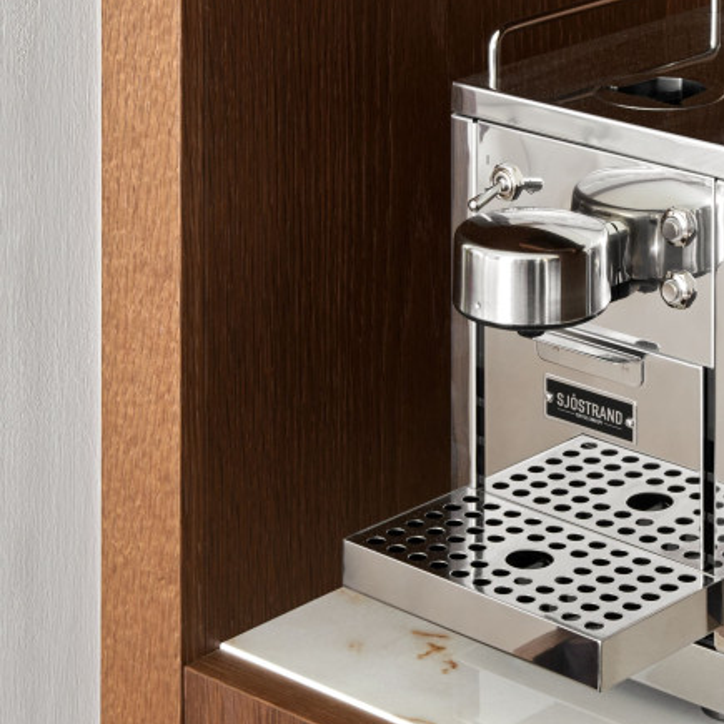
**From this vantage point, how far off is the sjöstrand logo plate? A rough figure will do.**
1.4m.

